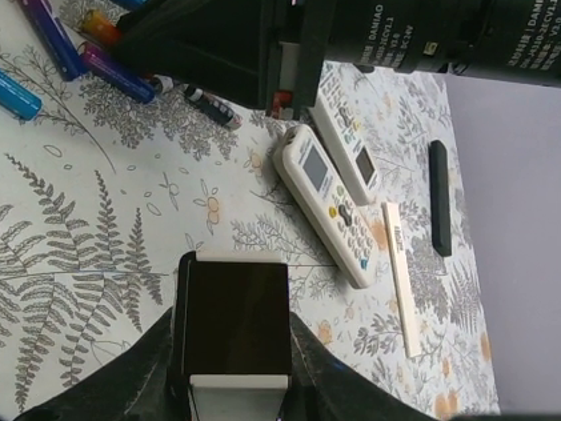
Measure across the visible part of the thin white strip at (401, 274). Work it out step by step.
Real span ~ 14.9 cm
Opposite edges: (390, 203), (415, 354)
Span in the image = sqrt((415 - 390)**2 + (354 - 203)**2) = 153 px
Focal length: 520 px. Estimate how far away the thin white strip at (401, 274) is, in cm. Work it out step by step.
Distance from the camera = focal length * real span / span in the image = 520 * 14.9 / 153 = 50.6 cm
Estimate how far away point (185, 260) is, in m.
0.108
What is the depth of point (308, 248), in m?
0.384
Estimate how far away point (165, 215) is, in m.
0.274
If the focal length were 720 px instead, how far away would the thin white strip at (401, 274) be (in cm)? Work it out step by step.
Distance from the camera = focal length * real span / span in the image = 720 * 14.9 / 153 = 70.1 cm
